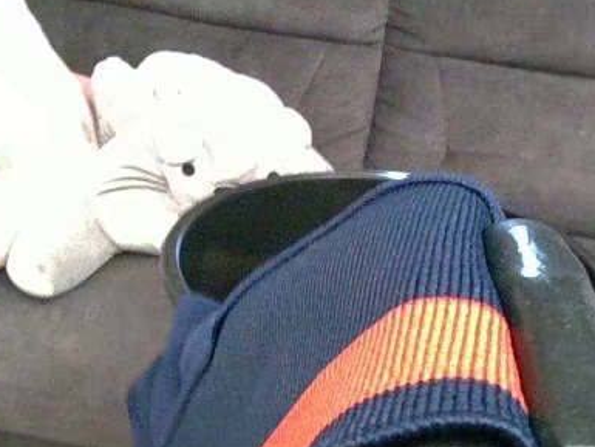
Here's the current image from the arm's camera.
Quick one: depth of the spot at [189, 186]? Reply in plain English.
87.1cm.
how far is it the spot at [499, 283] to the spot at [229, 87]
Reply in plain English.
roughly 95.7cm
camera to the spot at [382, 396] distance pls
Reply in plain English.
Looks like 5.9cm.
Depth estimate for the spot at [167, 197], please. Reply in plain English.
Estimated at 87.5cm.
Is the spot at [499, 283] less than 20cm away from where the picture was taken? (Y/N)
Y
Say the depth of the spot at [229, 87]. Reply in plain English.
Depth: 99.7cm.
